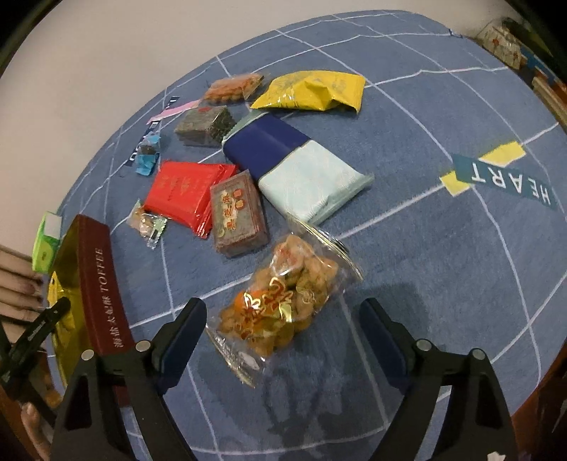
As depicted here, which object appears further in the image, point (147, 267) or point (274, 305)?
point (147, 267)

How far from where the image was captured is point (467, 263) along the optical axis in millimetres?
100

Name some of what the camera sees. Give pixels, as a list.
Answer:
- clear nut bag (284, 301)

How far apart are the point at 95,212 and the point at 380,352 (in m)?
0.397

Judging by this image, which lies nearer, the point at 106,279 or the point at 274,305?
the point at 274,305

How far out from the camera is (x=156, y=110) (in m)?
0.281

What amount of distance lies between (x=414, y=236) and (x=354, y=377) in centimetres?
9.2

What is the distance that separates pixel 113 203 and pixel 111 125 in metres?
0.262

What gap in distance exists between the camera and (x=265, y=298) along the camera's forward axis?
107mm

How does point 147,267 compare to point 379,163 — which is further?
point 147,267

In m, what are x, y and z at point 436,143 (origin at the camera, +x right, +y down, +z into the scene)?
(0.121, -0.077, 0.128)

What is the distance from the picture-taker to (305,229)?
12.1 centimetres

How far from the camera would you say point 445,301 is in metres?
0.100

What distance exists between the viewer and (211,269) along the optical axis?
0.503 ft

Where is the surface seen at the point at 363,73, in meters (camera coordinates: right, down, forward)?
(0.087, -0.179, 0.171)

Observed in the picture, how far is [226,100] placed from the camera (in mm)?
209

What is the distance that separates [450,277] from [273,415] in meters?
0.141

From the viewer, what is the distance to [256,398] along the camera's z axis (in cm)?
11.6
